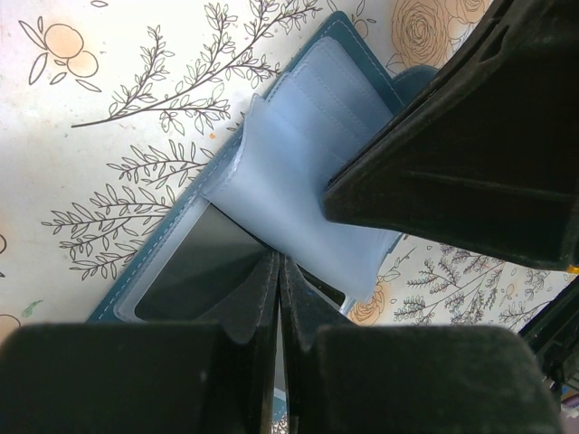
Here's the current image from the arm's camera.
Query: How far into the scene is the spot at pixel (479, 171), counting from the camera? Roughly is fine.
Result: 11 centimeters or so.
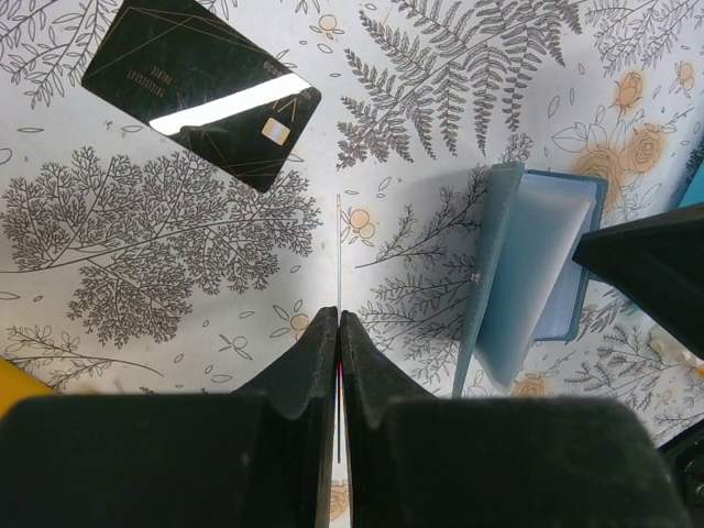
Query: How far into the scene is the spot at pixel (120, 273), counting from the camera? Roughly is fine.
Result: 19 centimeters or so.
